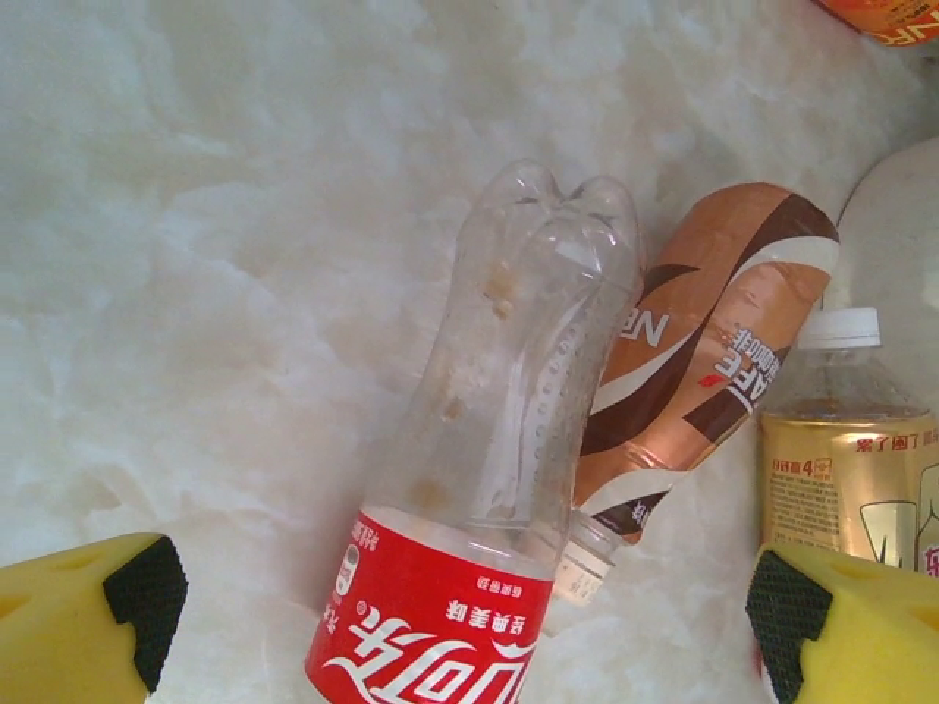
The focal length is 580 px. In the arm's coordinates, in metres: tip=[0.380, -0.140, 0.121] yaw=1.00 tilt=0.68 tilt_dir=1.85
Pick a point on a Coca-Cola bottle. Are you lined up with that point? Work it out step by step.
Coca-Cola bottle: at (492, 470)
Where the gripper would land if it went straight down: (310, 471)
Error right in the image ≈ 0.034 m
Error up in the image ≈ 0.006 m
Image right, in the arm's axes = (cos(yaw), sin(yaw)) = (cos(1.00), sin(1.00)) = (0.540, 0.841)
Image up, in the arm's axes = (-sin(yaw), cos(yaw)) = (-0.841, 0.540)
Move = error right * image right + error up * image up = 0.034 * (0.540, 0.841) + 0.006 * (-0.841, 0.540) = (0.013, 0.032) m
Goal = tip + move = (0.380, -0.140) + (0.013, 0.032) = (0.393, -0.108) m
Length of the move = sqrt(0.013^2 + 0.032^2) = 0.035 m
Lined up (within 0.02 m)? 0.035 >= 0.02, so no
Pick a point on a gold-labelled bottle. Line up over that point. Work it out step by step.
Gold-labelled bottle: at (850, 475)
Where the gripper would land if it went straight down: (310, 471)
Error right in the image ≈ 0.201 m
Error up in the image ≈ -0.008 m
Image right, in the arm's axes = (cos(yaw), sin(yaw)) = (cos(1.00), sin(1.00)) = (0.540, 0.841)
Image up, in the arm's axes = (-sin(yaw), cos(yaw)) = (-0.841, 0.540)
Move = error right * image right + error up * image up = 0.201 * (0.540, 0.841) + (-0.008) * (-0.841, 0.540) = (0.115, 0.165) m
Goal = tip + move = (0.380, -0.140) + (0.115, 0.165) = (0.495, 0.025) m
Length of the move = sqrt(0.115^2 + 0.165^2) = 0.201 m
Lined up to begin with (within 0.02 m)? 0.201 >= 0.02, so no
